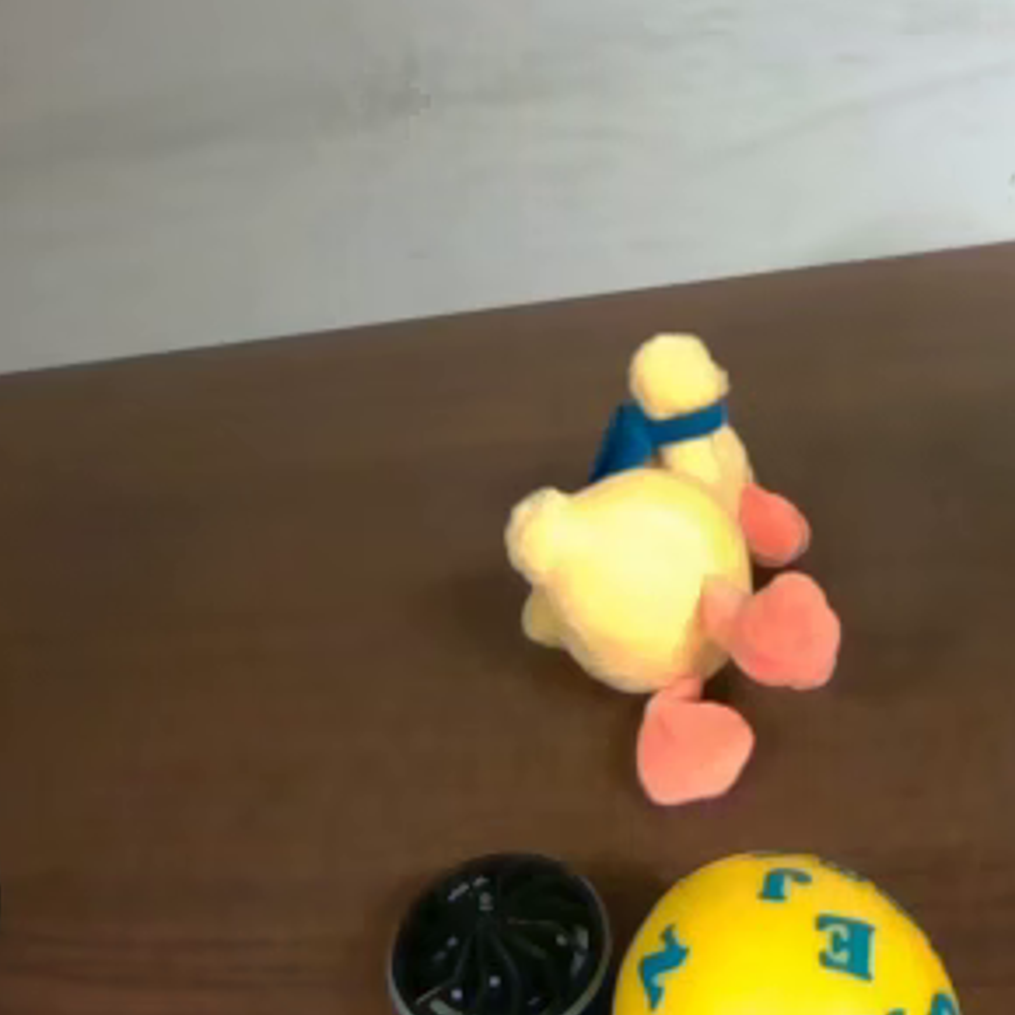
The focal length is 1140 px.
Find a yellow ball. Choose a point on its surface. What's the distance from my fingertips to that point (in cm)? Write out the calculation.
Where the fingertips would meet: at (524, 845), depth ≈ 9.5 cm
Yellow ball: at (785, 978), depth ≈ 20.8 cm
Forward = object depth − fingertip depth = 20.8 − 9.5 = 11.3 cm
Right of the fingertips ≈ 4.7 cm
Down from the fingertips ≈ 6.4 cm
Distance = √(forward² + right² + down²) = √(11.3² + 4.7² + 6.4²) = 13.8 cm
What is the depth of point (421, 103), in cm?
59.5
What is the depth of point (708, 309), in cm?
58.9
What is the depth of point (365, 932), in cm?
29.6
